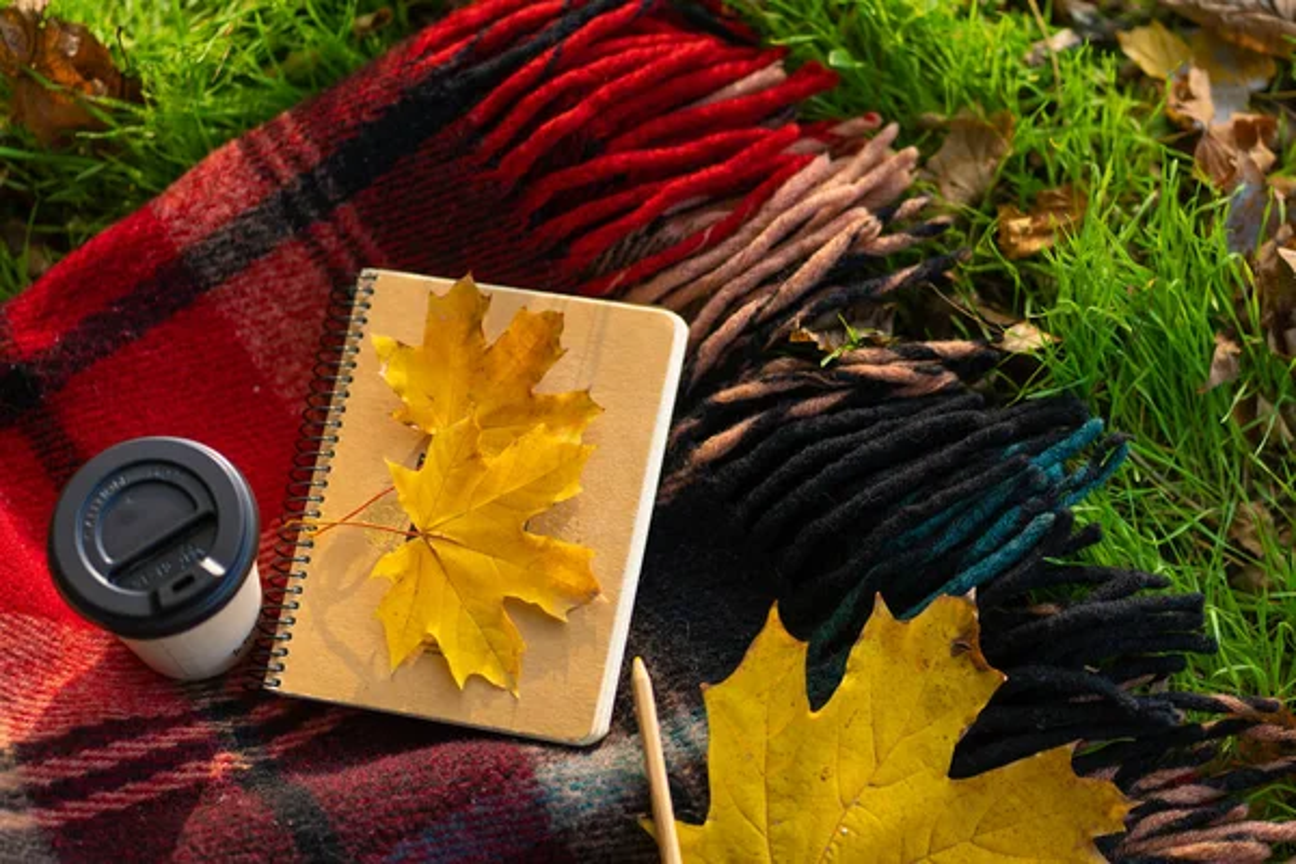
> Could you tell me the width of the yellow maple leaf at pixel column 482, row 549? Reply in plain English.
I'd say 11.8 cm.
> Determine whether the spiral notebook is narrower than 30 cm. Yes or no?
yes
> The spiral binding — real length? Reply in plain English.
It's about 20.5 cm long.
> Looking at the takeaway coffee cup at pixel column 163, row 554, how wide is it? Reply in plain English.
It measures about 9.2 cm.
